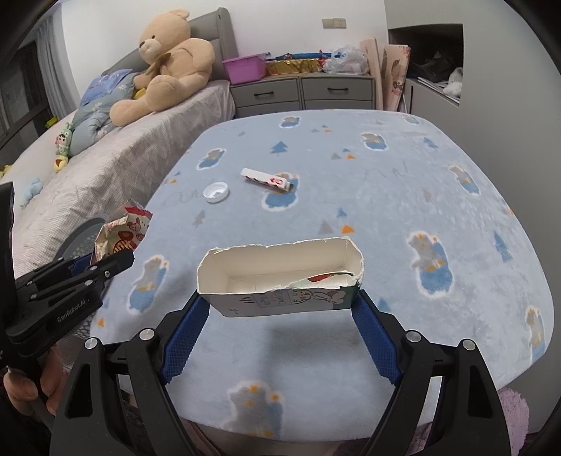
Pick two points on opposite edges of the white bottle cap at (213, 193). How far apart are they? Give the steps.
Real size ≈ 4.0 cm
Edge pixels: (205, 198), (227, 187)
Size in pixels = sqrt((227 - 205)^2 + (198 - 187)^2) = 25 px
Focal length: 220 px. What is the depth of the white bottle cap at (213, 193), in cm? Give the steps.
Distance = focal length * real size / size in pixels = 220 * 4.0 / 25 = 35.2 cm
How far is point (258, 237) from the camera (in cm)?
26.3
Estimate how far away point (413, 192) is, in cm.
27.7
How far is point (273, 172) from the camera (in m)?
0.35
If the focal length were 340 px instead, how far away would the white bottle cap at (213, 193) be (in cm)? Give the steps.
Distance = focal length * real size / size in pixels = 340 * 4.0 / 25 = 54.4 cm
